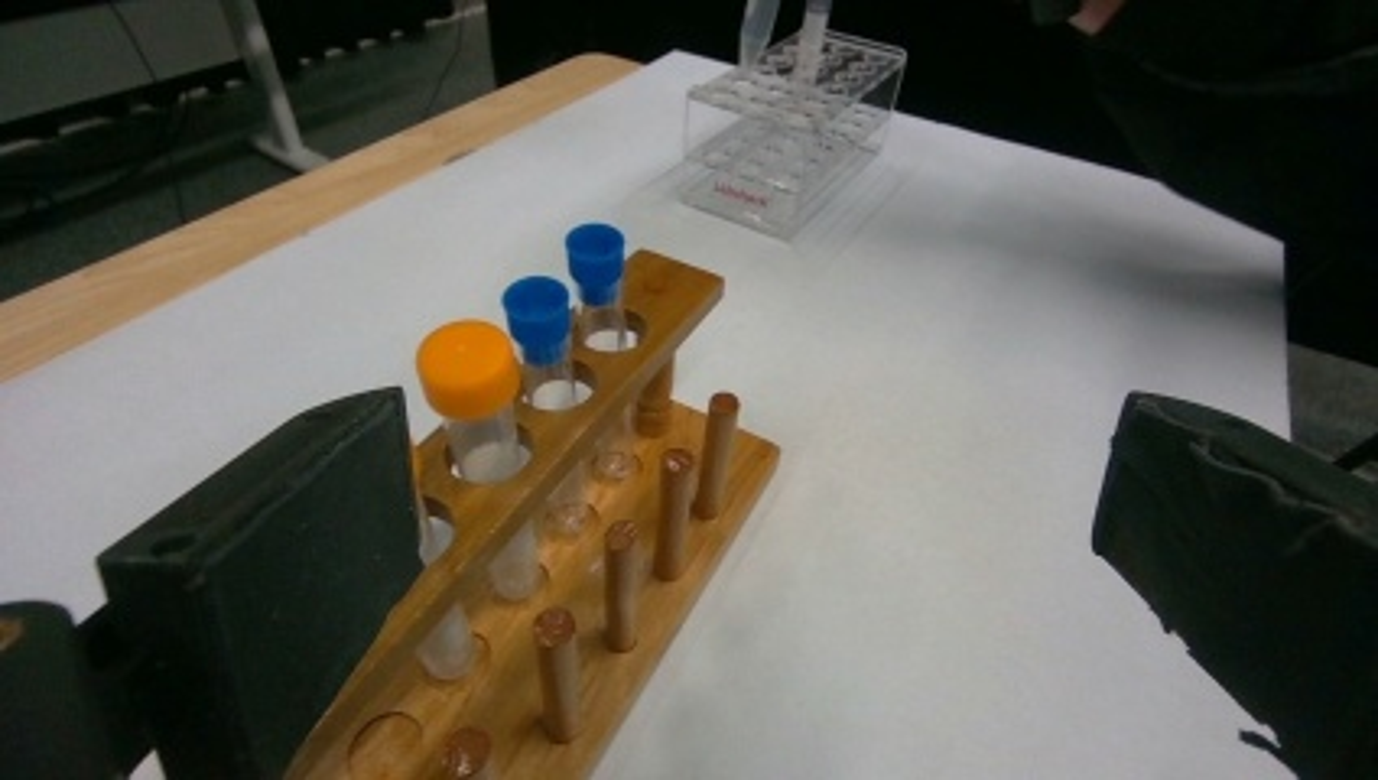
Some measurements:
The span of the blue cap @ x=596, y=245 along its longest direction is 2.1 cm.
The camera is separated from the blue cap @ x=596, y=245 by 19.3 cm.
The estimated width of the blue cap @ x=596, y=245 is 1.4 cm.
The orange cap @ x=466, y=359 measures 2.0 cm across.
